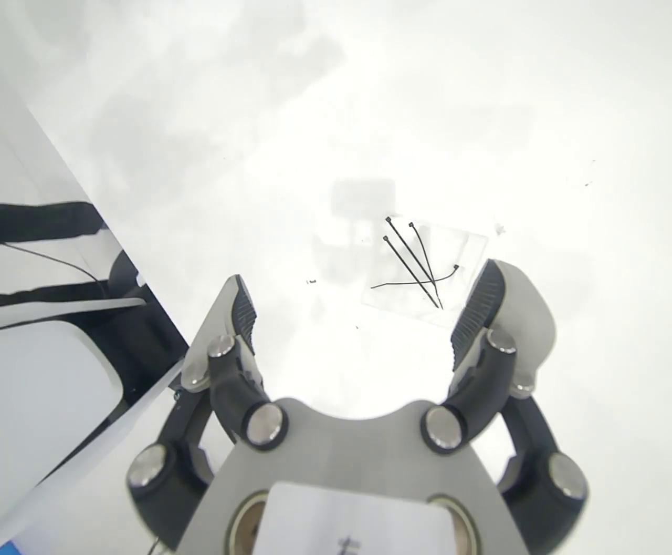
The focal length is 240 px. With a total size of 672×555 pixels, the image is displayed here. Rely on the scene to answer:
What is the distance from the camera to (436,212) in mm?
237

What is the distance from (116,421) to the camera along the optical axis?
1.152 feet

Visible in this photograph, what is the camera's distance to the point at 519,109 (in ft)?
0.69

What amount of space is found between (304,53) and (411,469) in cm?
30.5

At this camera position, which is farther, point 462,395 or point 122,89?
point 122,89

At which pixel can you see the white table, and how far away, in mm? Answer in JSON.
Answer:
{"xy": [473, 105], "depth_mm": 213}

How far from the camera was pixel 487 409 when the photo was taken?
0.06 metres

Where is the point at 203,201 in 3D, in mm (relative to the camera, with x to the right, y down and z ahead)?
(-178, -68, 272)

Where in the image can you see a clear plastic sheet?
(462,246)

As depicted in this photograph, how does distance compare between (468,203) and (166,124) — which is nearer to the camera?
(468,203)

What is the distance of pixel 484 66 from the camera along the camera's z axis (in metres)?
0.21

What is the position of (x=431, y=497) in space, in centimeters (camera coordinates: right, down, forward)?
(1.5, 4.6, 4.6)

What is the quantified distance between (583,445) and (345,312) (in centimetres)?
30.5

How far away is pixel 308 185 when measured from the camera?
250 millimetres

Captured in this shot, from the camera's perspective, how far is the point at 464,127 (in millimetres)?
218

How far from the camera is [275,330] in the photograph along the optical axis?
0.966 ft

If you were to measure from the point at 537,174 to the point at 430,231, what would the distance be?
10.7 centimetres

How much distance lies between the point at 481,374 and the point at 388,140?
8.69 inches

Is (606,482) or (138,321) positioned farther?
(138,321)
